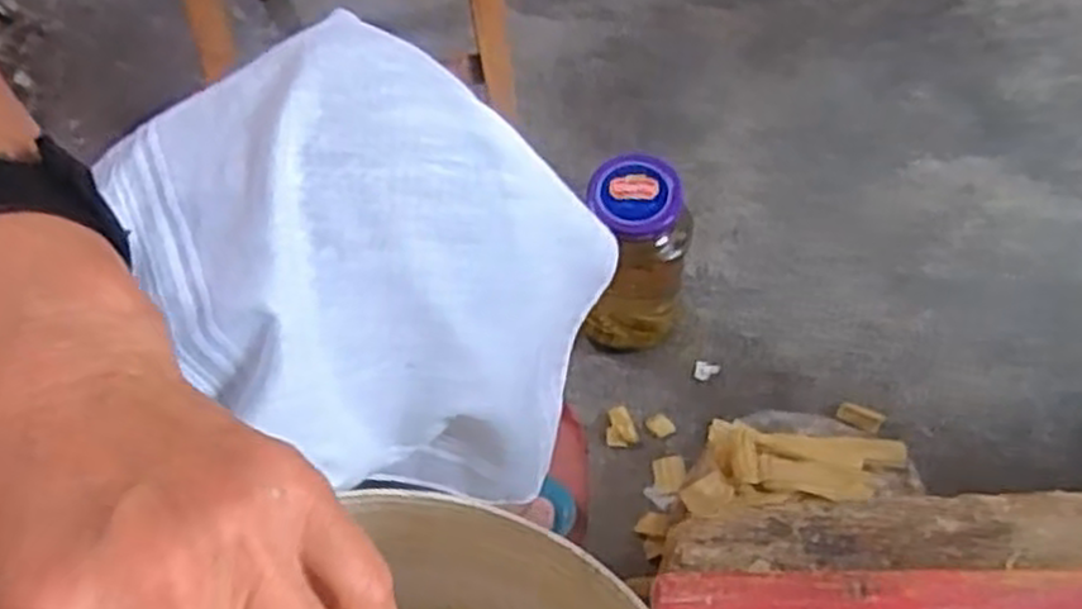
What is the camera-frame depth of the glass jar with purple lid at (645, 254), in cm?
81.4
